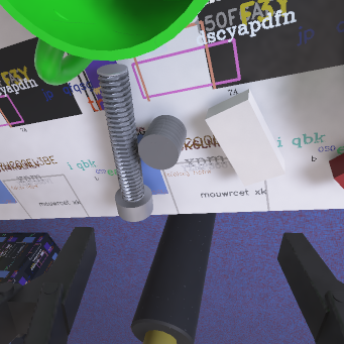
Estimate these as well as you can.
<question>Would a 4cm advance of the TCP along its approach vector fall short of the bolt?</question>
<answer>yes</answer>
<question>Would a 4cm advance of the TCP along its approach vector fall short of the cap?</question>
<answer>yes</answer>
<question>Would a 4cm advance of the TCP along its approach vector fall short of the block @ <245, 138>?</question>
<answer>yes</answer>
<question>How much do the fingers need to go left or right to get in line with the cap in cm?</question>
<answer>left: 1.3cm</answer>
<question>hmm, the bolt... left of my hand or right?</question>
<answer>left</answer>
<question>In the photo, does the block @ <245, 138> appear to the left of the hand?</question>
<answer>no</answer>
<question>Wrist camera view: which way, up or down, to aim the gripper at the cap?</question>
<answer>up</answer>
